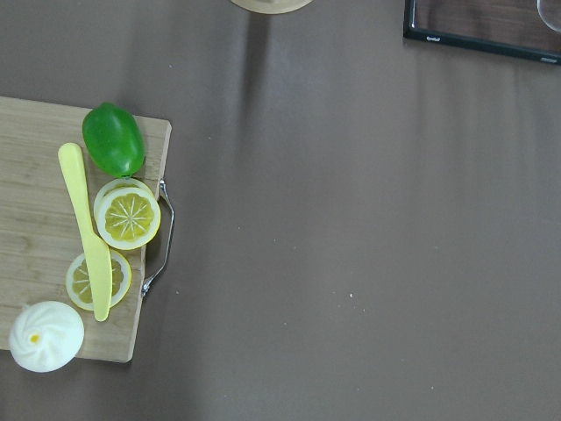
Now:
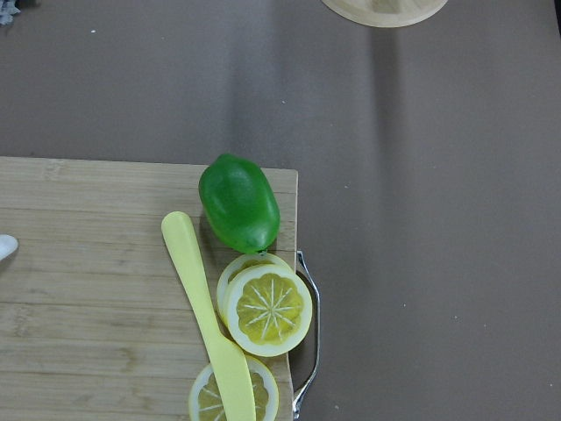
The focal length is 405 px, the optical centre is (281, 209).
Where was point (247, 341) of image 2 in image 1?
[110, 238]
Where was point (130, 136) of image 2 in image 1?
[44, 81]
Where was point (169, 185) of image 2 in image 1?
[68, 122]
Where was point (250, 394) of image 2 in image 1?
[109, 274]
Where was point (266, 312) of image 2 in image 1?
[126, 220]
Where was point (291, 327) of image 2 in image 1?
[143, 232]
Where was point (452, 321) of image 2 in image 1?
[271, 242]
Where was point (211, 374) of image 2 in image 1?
[84, 259]
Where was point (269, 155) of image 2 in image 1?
[153, 107]
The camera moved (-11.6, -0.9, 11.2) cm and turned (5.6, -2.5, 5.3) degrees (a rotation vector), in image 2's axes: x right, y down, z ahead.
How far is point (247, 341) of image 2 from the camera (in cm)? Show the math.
In image 1: (110, 238)
Lens distortion: small
With the camera's turn undone = (110, 238) rotated by (-5.6, 2.5, -5.3) degrees = (133, 292)
Parallax in x = 133 − 247 = -114 px
Pixels from centre = 133 − 281 = -148 px
Depth = (focal length × move right − pixels from centre × move ahead) / parallax = (405 × (-11.6) − (-148) × 11.2) / (-114) = (-4698 − (-1657.6)) / (-114) = -3040.4 / (-114) = 26.7 cm
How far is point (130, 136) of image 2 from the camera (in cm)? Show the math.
In image 1: (44, 81)
Lens distortion: small
With the camera's turn undone = (44, 81) rotated by (-5.6, 2.5, -5.3) degrees = (64, 146)
Parallax in x = 64 − 130 = -66 px
Pixels from centre = 64 − 281 = -217 px
Depth = (focal length × move right − pixels from centre × move ahead) / parallax = (405 × (-11.6) − (-217) × 11.2) / (-66) = (-4698 − (-2430.4)) / (-66) = -2267.6 / (-66) = 34.4 cm
